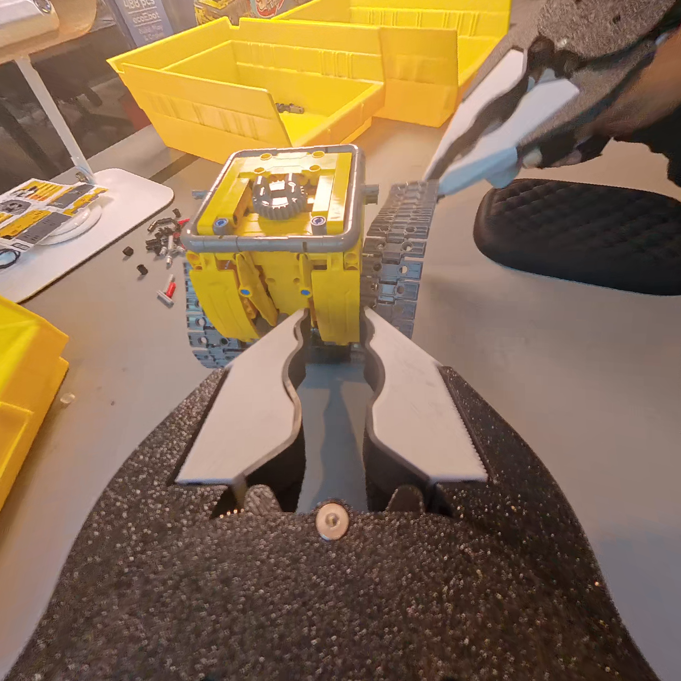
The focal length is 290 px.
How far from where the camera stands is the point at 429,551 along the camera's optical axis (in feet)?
0.158

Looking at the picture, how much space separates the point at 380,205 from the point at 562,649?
34.9cm

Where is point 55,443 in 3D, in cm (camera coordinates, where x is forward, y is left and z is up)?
(20.7, 20.7, -7.5)

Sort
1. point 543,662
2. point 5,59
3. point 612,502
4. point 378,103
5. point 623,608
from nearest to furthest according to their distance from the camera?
point 543,662 < point 623,608 < point 612,502 < point 5,59 < point 378,103

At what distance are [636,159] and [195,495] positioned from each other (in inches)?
20.80

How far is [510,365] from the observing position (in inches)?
8.35

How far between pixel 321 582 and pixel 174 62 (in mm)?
631

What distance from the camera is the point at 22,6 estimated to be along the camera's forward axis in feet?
0.760

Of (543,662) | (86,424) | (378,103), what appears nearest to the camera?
(543,662)

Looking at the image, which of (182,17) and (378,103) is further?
(182,17)

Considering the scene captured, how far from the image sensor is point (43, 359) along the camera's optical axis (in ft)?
0.670

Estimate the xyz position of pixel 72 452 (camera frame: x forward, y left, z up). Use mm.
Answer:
(203, 190, -80)

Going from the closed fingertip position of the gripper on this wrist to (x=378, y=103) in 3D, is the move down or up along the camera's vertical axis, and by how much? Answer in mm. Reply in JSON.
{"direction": "up", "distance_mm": 311}

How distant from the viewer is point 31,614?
15.6 centimetres

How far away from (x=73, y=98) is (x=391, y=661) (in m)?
2.730

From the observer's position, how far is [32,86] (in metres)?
0.288

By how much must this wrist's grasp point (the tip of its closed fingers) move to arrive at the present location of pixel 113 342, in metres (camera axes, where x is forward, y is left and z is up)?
(0.100, 0.201, -0.016)

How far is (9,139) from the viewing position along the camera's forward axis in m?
2.187

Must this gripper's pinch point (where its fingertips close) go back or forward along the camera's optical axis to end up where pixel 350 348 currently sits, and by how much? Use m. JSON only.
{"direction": "forward", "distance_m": 0.037}

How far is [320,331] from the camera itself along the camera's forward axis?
16.3cm

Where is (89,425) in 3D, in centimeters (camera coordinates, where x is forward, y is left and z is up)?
(21.3, 18.7, -6.3)

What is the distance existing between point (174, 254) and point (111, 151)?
1.038ft

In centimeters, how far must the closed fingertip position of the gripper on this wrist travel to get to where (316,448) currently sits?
9.7

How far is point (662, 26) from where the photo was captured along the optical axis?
0.159 m

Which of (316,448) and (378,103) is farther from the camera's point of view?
(378,103)

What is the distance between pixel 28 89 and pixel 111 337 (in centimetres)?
201.8

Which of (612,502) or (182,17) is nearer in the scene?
(612,502)
